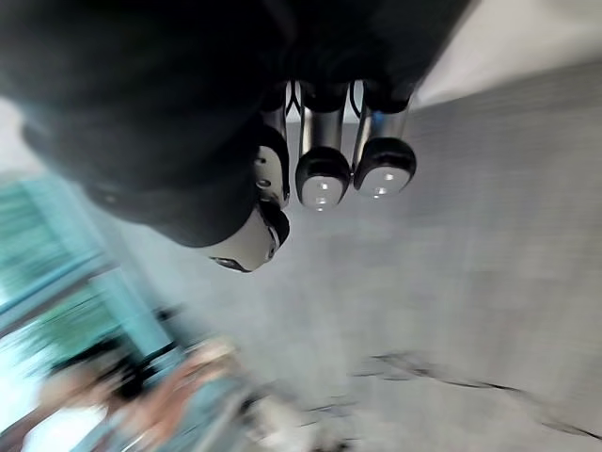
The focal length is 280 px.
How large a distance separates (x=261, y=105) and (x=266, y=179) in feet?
0.12

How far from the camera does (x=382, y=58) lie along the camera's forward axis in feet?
0.24

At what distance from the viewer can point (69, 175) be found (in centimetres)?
6.7

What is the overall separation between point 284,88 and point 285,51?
1.09 inches

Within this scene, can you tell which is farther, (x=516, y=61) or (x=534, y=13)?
(x=516, y=61)

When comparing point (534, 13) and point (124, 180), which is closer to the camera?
point (124, 180)

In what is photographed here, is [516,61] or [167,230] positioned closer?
[167,230]

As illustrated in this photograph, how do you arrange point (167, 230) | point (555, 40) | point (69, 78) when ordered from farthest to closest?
point (555, 40)
point (167, 230)
point (69, 78)

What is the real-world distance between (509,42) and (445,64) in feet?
0.13

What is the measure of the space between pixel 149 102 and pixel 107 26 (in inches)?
0.52

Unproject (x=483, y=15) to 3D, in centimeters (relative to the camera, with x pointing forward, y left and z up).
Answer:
(7.6, -5.2, 6.0)

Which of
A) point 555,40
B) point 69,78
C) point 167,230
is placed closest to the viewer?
point 69,78

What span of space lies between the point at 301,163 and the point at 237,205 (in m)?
0.04

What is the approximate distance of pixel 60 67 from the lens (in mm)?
44

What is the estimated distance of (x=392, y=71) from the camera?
7.5 centimetres

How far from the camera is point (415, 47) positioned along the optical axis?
72 mm

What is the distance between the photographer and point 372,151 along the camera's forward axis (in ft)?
0.32

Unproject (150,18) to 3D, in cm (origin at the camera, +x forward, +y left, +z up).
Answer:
(4.2, 2.1, 3.3)

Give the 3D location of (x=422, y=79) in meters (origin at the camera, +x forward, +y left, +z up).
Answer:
(0.085, -0.038, 0.047)

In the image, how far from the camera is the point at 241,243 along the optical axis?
105mm

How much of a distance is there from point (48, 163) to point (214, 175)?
0.119ft

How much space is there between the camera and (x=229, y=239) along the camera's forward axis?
9.9 centimetres

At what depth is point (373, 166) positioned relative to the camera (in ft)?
0.33
